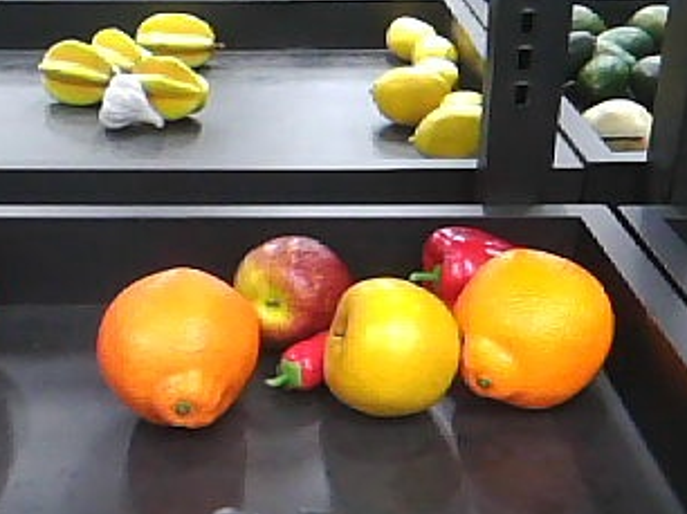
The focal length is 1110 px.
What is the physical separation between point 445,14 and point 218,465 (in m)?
1.00

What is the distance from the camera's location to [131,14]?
1501 millimetres

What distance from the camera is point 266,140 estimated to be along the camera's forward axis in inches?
46.15

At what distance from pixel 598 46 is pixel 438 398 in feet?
2.65

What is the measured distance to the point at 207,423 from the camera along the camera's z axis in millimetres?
641

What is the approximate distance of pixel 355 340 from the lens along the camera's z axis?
64.3 cm

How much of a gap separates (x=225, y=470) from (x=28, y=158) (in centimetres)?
58.8

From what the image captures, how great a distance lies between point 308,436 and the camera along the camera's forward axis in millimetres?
652

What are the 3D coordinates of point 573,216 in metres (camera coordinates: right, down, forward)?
(0.165, -0.028, 0.808)

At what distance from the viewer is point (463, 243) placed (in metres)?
0.77

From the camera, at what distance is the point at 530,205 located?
2.728 feet

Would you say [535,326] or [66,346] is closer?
[535,326]

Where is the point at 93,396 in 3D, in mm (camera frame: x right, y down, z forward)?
(-158, 88, 691)

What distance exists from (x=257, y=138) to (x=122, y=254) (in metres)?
0.41

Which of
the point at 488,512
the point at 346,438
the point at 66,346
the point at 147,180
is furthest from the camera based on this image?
the point at 147,180

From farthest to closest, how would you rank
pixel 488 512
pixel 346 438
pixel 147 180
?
pixel 147 180 > pixel 346 438 > pixel 488 512

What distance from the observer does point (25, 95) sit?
52.02 inches

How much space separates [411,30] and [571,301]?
84.6 centimetres

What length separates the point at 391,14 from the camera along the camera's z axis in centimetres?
153.2

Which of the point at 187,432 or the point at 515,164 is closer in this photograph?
the point at 187,432

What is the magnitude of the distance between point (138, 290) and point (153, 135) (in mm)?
556

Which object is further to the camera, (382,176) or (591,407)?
(382,176)

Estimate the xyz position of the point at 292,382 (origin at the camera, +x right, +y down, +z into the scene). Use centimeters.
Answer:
(-3.1, 7.9, 68.7)
